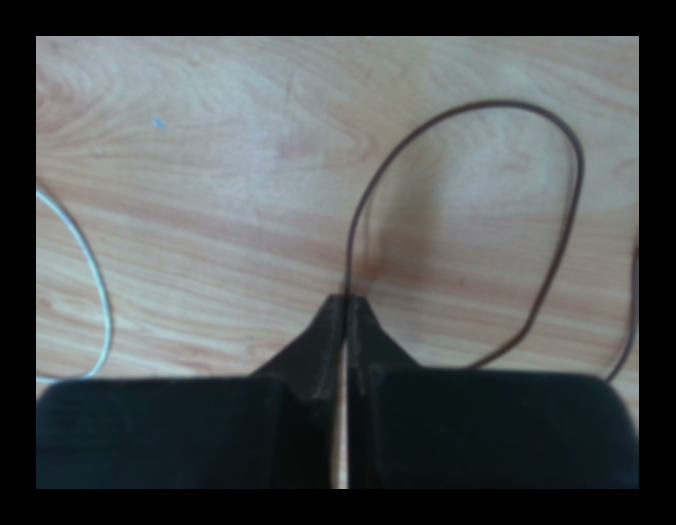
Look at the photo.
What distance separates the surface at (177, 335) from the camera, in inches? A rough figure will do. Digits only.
7
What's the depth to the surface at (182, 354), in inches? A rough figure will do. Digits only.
7
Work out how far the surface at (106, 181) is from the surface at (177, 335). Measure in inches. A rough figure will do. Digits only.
3
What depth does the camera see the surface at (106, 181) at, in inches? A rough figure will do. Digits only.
6
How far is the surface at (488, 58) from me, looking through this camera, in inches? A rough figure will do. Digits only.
5
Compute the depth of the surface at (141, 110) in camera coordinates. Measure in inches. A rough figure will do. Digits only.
5
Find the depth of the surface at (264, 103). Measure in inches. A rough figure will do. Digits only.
5
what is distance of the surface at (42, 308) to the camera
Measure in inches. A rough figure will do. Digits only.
7
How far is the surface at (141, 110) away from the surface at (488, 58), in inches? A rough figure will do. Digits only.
4
